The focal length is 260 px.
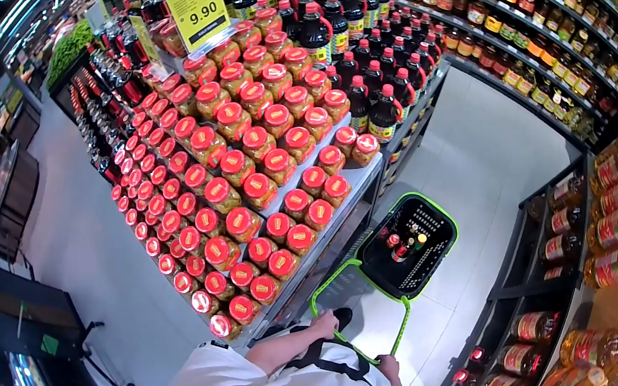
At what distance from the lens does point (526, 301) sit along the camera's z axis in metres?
0.88

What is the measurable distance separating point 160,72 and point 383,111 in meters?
0.74

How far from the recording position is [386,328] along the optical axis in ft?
4.89

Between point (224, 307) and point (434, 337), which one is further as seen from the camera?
point (434, 337)

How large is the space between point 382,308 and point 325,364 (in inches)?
46.72

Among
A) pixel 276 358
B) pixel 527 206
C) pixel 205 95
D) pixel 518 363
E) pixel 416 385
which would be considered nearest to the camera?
pixel 276 358

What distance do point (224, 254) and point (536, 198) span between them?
1.99 m

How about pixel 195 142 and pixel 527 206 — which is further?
pixel 527 206

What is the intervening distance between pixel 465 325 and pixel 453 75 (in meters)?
2.43

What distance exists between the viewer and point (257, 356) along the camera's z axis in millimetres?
384

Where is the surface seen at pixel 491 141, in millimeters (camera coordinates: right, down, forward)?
(1607, -463, 1829)

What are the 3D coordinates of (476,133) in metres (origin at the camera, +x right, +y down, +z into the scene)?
(1.456, -0.527, 1.856)

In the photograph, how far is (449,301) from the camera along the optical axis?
139.2 centimetres

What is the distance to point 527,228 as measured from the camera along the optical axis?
1282 mm

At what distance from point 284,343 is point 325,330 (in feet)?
0.70

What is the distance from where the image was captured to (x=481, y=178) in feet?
5.66

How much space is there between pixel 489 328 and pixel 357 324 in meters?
0.85

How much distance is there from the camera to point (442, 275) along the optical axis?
1468 mm

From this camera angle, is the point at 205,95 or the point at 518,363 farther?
the point at 518,363

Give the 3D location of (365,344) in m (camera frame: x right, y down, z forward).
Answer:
(0.352, 1.029, 1.482)

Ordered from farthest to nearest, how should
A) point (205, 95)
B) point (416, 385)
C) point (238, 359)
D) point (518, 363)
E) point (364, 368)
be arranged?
point (416, 385)
point (518, 363)
point (205, 95)
point (364, 368)
point (238, 359)

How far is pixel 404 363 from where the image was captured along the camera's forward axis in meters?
1.32

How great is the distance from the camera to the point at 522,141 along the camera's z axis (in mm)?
1820
